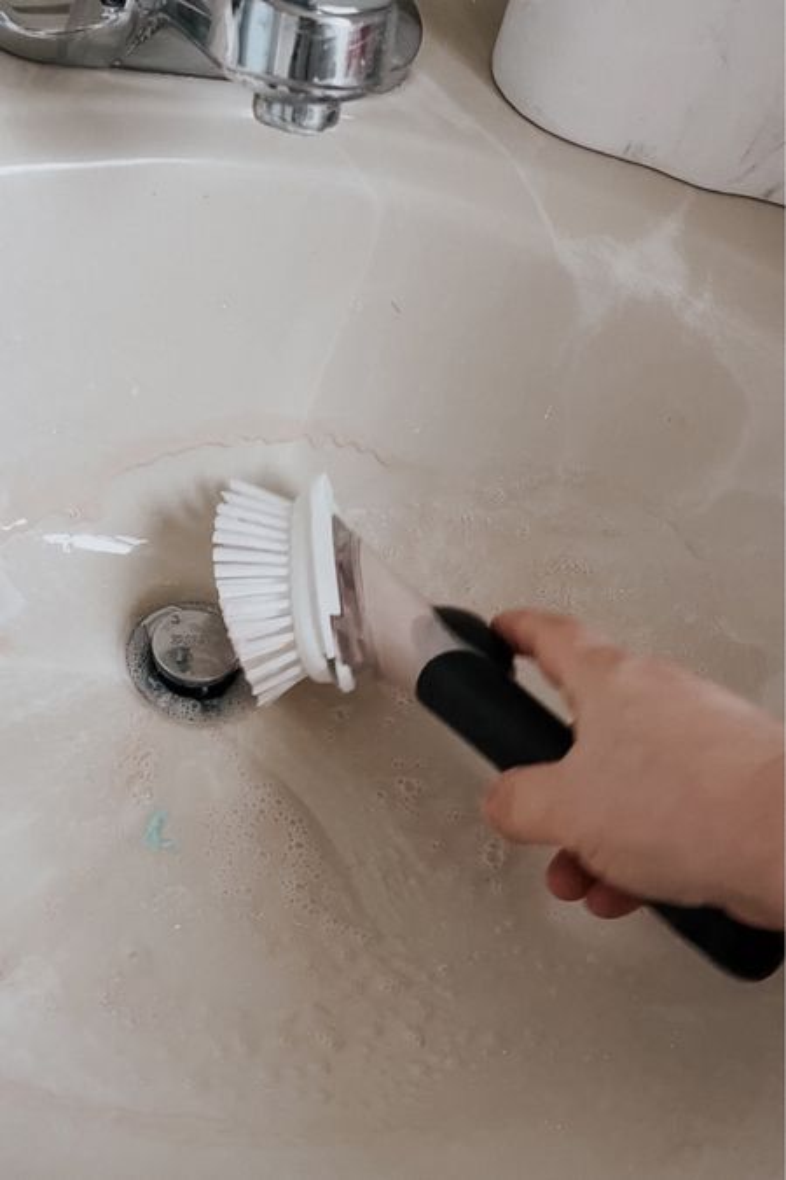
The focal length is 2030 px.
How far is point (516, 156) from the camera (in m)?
0.685
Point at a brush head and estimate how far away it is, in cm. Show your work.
Pixel: (280, 586)
Opposite edges: (262, 488), (292, 686)
Apparent size = sqrt((292 - 262)^2 + (686 - 488)^2) = 200 px
Actual size ≈ 6.3 cm
Distance = focal length * actual size / apparent size = 2030 * 6.3 / 200 = 63.9 cm
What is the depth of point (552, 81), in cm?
68.2
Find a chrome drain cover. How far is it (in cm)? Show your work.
Pixel: (187, 663)
Opposite edges: (145, 616), (231, 712)
Apparent size = sqrt((231 - 145)^2 + (712 - 616)^2) = 129 px
Actual size ≈ 4.4 cm
Distance = focal length * actual size / apparent size = 2030 * 4.4 / 129 = 69.2 cm
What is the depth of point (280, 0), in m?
0.551
